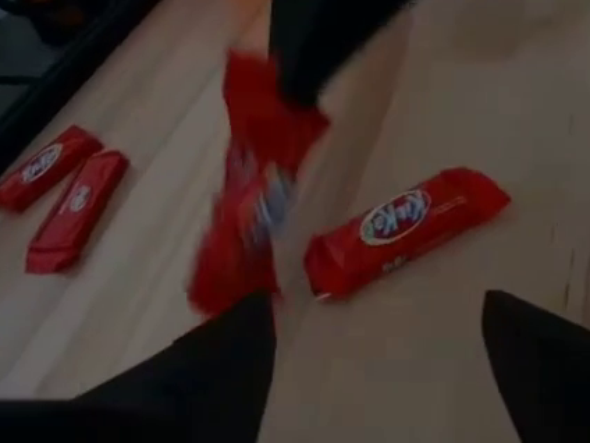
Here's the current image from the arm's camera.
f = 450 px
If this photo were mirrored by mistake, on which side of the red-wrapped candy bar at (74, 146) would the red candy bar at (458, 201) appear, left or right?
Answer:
left
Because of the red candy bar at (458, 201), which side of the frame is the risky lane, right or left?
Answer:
right
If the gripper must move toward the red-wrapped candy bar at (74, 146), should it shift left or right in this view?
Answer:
left
